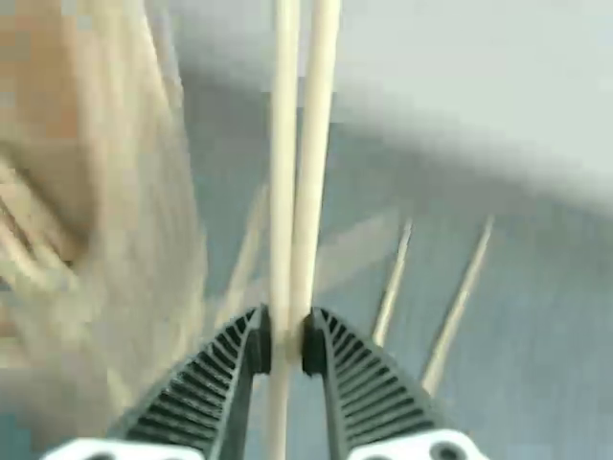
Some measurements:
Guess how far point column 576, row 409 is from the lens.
roughly 33.9 cm
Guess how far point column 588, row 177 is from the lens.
roughly 46.2 cm
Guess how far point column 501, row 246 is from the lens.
roughly 43.7 cm
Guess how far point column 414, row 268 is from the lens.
roughly 40.8 cm
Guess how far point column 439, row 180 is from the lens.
roughly 48.9 cm
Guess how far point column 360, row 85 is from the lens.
roughly 46.8 cm
